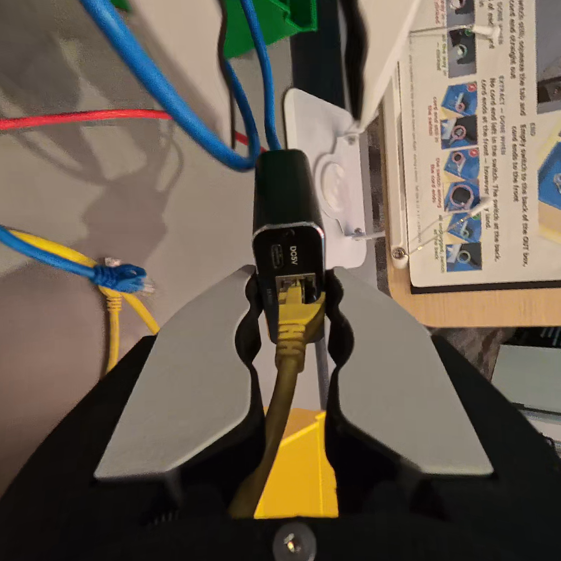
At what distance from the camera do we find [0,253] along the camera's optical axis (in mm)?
242

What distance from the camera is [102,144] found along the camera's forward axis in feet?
0.95

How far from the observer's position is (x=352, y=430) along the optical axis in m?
0.07

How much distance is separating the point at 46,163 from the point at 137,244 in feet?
0.26

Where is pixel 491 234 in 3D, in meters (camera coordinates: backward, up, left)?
(-0.328, 0.042, -0.196)

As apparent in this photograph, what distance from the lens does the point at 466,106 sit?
32.7 centimetres

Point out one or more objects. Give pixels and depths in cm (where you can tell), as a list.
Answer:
- grey table [30,187]: 25.5 cm
- black switch [284,196]: 11.6 cm
- loose yellow plug [112,300]: 28.0 cm
- yellow cord [291,328]
- blue cord [265,70]
- white plate [326,149]: 49.6 cm

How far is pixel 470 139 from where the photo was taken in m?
0.33

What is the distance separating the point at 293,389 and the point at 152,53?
10.5cm

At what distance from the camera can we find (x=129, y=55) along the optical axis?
0.09 metres

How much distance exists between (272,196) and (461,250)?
282mm

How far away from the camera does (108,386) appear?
82 millimetres

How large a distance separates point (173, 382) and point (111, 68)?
30.3 centimetres

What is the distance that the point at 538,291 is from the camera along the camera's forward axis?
318 millimetres

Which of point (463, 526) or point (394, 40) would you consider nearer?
point (463, 526)

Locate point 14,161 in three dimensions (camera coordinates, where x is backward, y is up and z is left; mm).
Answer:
(-249, 76, 170)
